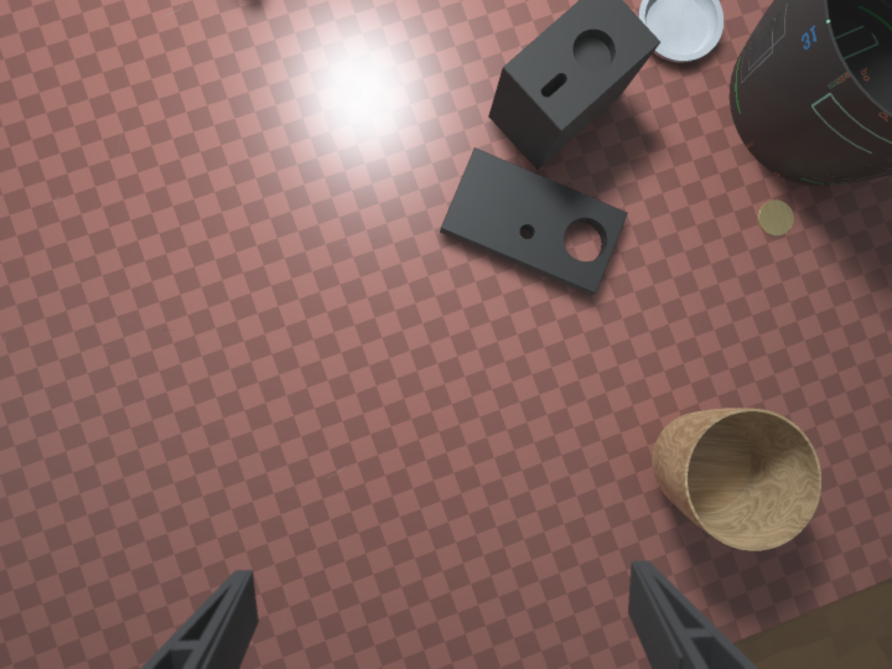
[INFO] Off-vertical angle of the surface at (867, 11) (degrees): 12
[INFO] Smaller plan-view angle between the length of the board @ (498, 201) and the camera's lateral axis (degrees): 23
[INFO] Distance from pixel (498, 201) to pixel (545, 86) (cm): 8
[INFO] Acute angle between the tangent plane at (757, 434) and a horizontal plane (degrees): 82
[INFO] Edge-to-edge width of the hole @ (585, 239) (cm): 3
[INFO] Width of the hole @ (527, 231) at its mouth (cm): 1
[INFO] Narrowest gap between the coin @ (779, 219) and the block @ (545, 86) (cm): 12
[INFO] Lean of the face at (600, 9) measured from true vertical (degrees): 90
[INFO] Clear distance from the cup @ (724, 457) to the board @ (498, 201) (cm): 10
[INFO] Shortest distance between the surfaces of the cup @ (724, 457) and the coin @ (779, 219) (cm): 13
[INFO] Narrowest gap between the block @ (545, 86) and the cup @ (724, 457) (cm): 18
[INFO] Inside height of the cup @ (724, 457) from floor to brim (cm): 6
